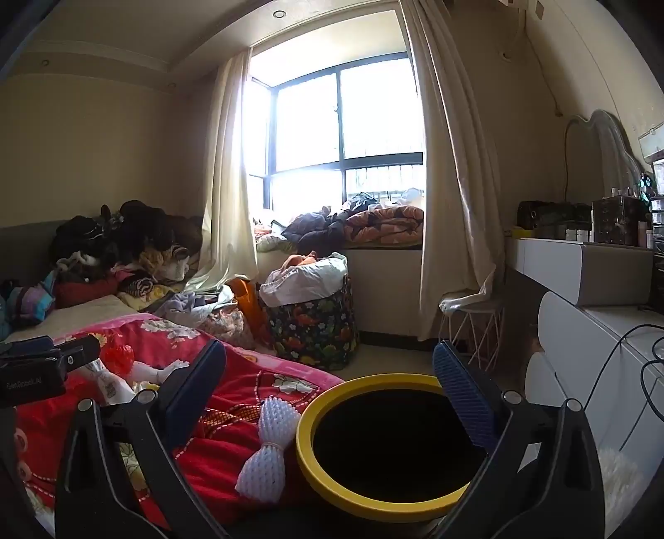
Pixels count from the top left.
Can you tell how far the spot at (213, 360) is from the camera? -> It's 10.0 centimeters away.
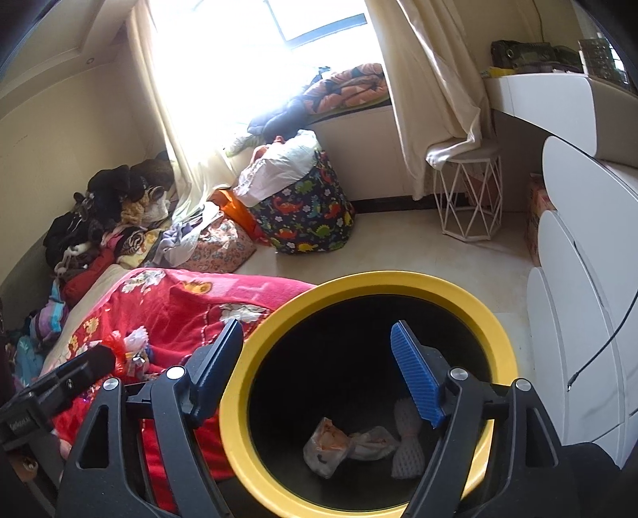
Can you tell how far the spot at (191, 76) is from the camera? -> It's 134.0 centimeters away.
